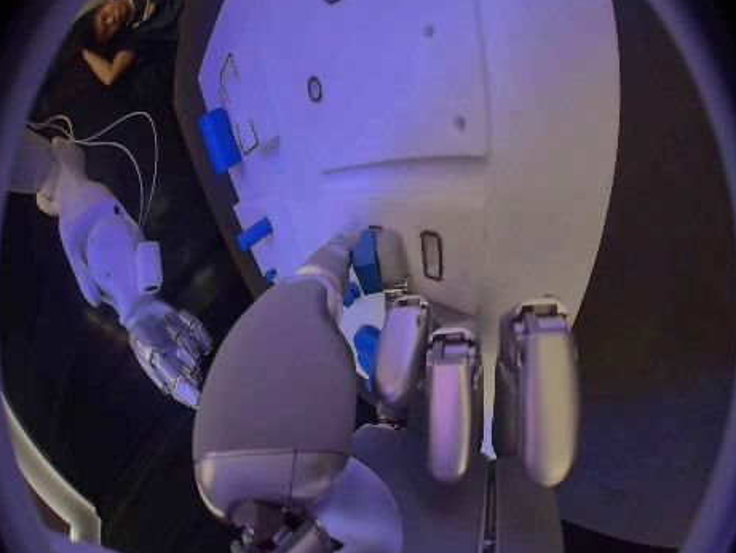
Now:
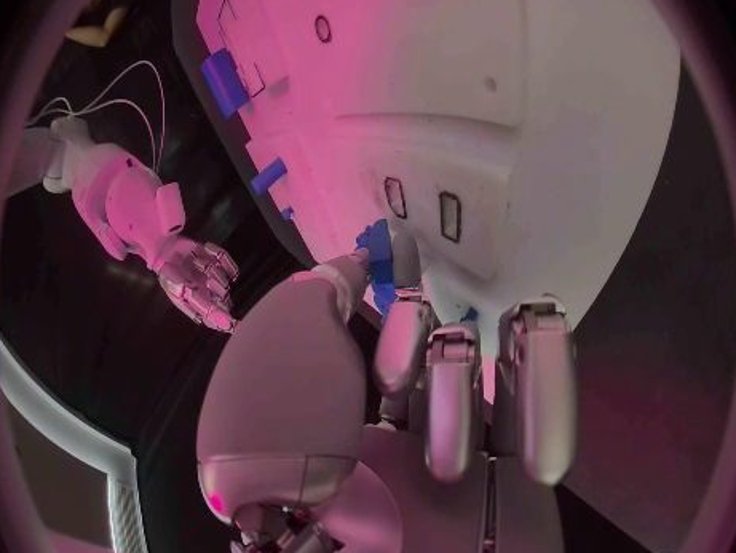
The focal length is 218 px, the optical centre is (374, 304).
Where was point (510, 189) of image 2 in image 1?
[485, 217]
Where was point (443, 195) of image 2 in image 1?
[424, 235]
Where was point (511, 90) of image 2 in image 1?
[479, 125]
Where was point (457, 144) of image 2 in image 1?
[434, 184]
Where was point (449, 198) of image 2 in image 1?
[430, 237]
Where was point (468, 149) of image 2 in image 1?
[444, 187]
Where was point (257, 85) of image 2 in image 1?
[251, 142]
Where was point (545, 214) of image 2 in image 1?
[519, 234]
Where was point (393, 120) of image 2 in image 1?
[376, 170]
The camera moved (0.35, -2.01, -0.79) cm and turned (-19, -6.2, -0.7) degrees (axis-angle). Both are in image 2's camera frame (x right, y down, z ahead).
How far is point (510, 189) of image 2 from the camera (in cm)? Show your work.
In image 1: (485, 217)
Lens distortion: too large to triangulate
Depth ~ 7.9 cm
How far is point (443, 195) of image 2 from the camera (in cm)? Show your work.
In image 1: (424, 235)
Lens distortion: too large to triangulate
Depth ~ 10.7 cm
